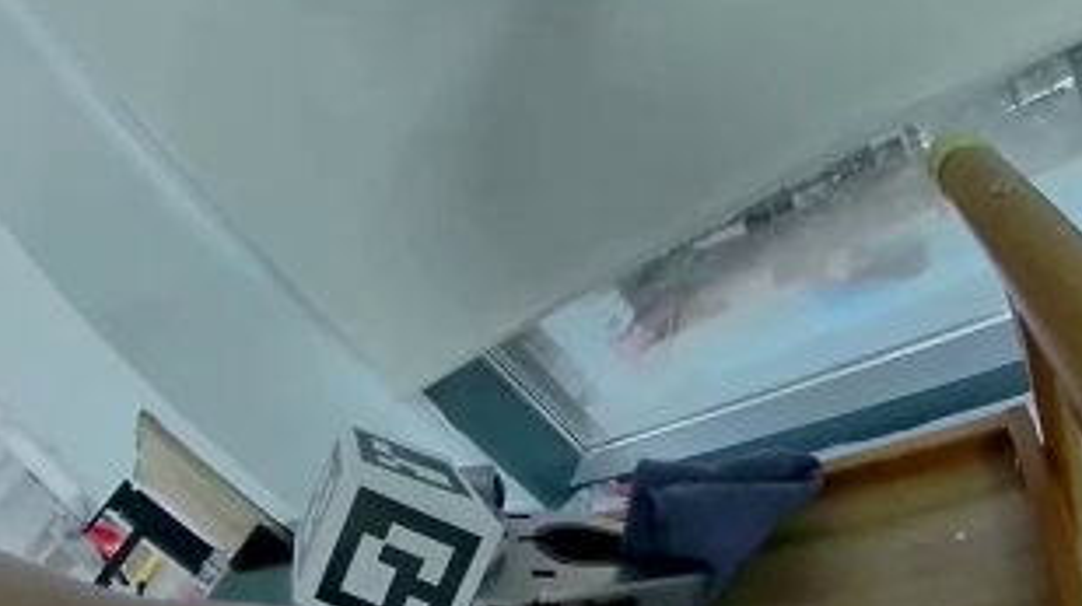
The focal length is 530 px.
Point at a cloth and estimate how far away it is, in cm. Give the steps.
Position in the image: (698, 513)
Endpoints: (676, 464), (759, 544)
Apparent size = sqrt((759 - 676)**2 + (544 - 464)**2) = 115 px
True size ~ 6.2 cm
Depth = focal length * true size / apparent size = 530 * 6.2 / 115 = 28.6 cm
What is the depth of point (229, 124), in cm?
48.8
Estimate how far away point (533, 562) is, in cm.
24.5
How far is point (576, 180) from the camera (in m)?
0.41
